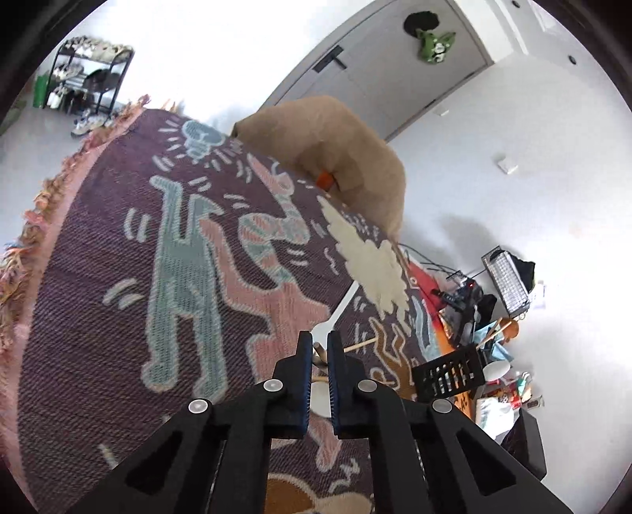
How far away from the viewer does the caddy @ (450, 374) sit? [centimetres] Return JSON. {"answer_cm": 32.4}
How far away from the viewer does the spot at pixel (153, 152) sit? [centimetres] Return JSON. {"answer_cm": 22.3}
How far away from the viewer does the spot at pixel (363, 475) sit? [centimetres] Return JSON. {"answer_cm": 19.6}
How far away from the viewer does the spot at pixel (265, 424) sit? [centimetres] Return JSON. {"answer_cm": 6.2}
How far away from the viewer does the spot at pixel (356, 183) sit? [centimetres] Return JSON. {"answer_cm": 67.7}
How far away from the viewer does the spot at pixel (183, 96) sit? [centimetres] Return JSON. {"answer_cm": 105.4}
